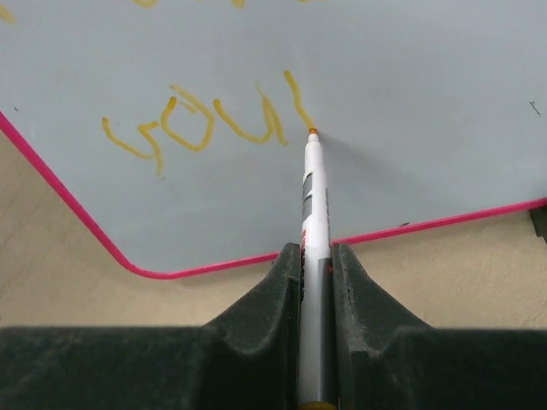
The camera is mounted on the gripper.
Question: Between the white marker located at column 315, row 202 and the point at column 336, row 375, which is further from where the shot was taken?
Answer: the white marker located at column 315, row 202

Question: How far back from the lens is the point at column 505, row 31 in mm?
Answer: 166 millimetres

Question: How far back from the lens is the point at column 416, row 103 in mm?
Answer: 191 millimetres

Question: If I'm looking through this camera, how far away is the point at column 339, row 211 in mm?
Answer: 236 millimetres

Question: Depth of the point at column 469, row 44 from the viewer in mm?
Answer: 171 millimetres

Question: The point at column 207, row 127 closer than 100 millimetres to the lens? Answer yes or no.
Answer: no

